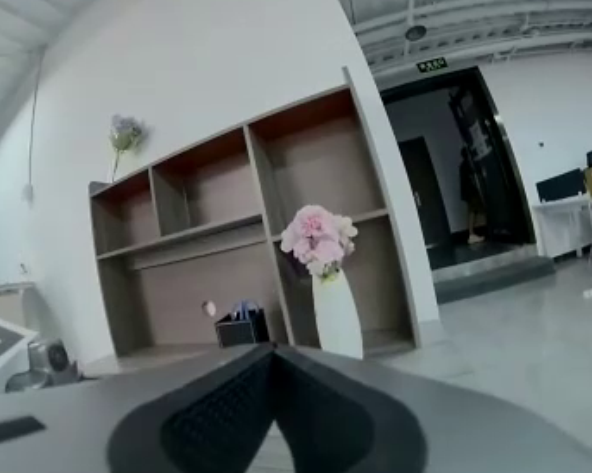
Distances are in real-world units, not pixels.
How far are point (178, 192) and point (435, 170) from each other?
3.44 meters

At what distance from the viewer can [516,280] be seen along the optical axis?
7.798ft

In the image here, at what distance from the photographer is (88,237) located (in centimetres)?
93.7

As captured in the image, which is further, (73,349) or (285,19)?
(73,349)

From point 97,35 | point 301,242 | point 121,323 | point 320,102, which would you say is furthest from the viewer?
point 97,35

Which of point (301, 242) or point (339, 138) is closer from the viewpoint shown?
point (301, 242)

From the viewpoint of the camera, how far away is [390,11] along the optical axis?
1.85 metres

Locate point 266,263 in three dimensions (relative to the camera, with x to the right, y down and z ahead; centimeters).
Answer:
(-7.9, 7.3, 69.8)

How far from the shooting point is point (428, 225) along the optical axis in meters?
3.29

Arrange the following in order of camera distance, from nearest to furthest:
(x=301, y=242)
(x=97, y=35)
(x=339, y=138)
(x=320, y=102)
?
(x=301, y=242)
(x=320, y=102)
(x=339, y=138)
(x=97, y=35)

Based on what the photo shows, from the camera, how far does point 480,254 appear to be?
2.85 metres

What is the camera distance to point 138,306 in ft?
2.68

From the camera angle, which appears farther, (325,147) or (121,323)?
(121,323)

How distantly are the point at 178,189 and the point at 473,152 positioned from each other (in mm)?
3775

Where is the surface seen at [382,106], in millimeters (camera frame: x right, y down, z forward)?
(228, -337, 619)

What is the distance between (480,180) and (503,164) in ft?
1.57

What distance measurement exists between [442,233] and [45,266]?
396.4cm

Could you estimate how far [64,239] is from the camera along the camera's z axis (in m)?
1.00

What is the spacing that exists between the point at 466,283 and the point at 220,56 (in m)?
3.17

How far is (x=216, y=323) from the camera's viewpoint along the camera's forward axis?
1.759ft

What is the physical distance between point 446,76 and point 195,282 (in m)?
3.67

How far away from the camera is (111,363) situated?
646 mm

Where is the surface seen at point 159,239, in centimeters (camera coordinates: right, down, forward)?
(-35.6, 0.9, 63.4)
